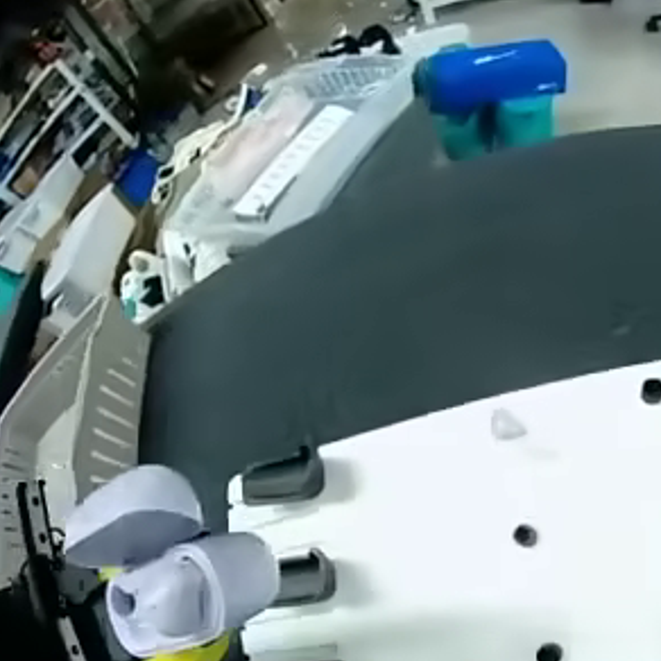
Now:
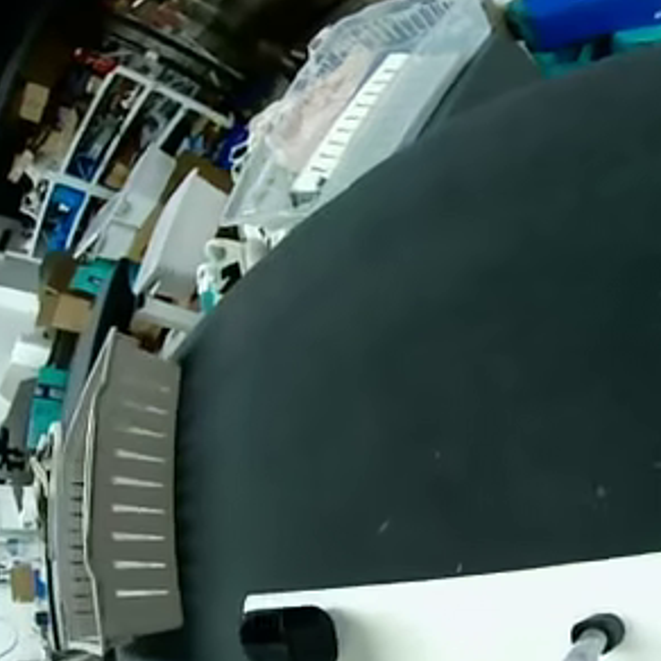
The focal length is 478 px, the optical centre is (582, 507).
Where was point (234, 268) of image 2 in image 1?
[155, 280]
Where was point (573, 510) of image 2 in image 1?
[486, 377]
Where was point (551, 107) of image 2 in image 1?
[476, 175]
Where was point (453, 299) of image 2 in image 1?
[414, 279]
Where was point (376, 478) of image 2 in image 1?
[358, 378]
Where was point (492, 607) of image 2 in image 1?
[440, 427]
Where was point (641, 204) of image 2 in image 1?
[525, 234]
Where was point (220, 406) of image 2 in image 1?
[203, 355]
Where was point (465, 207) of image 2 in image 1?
[421, 229]
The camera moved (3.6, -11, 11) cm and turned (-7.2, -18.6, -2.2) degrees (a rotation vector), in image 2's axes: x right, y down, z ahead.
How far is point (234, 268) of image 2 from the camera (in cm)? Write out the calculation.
In image 1: (155, 280)
Lens distortion: too large to triangulate
Depth ≈ 59.2 cm
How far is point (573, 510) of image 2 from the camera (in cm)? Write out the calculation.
In image 1: (486, 377)
Lens distortion: small
Without the rotation = (486, 377) rotated by (7.2, 18.6, 2.2) degrees = (649, 310)
Parallax in y = 310 - 510 = -200 px
Pixels from centre = 310 - 507 = -197 px
Depth = (focal length * move down - pixels from centre * move ahead) / parallax = (478 * (-11) - (-197) * 11) / (-200) = (-5258 - (-2167)) / (-200) = -3091 / (-200) = 15.5 cm
